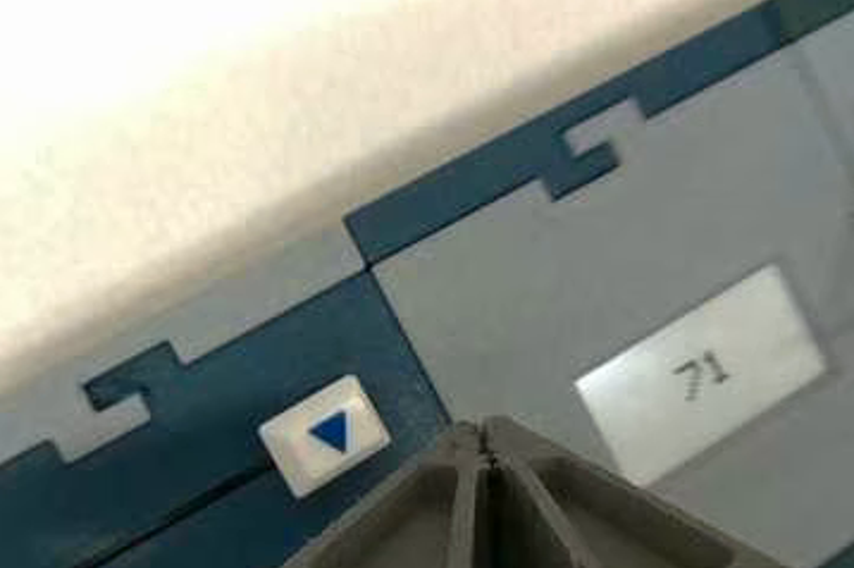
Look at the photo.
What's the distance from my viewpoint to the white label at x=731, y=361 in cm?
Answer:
20.5
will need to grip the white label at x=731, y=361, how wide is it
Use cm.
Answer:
2.5
